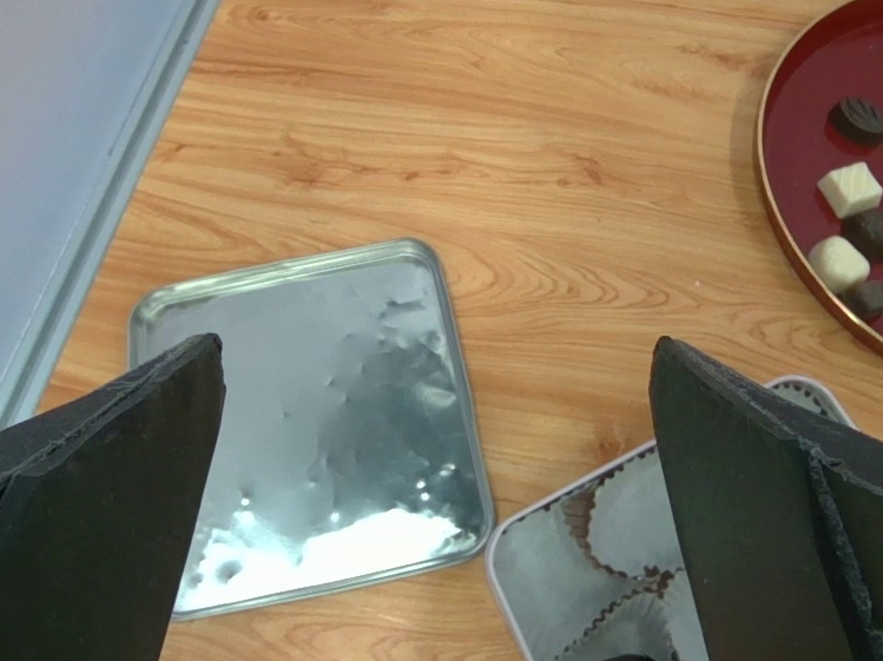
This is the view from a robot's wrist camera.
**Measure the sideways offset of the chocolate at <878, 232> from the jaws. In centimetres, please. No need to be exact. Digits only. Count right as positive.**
25

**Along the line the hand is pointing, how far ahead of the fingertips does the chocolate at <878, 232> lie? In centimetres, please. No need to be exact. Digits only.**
21

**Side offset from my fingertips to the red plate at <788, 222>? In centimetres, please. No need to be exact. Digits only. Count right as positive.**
21

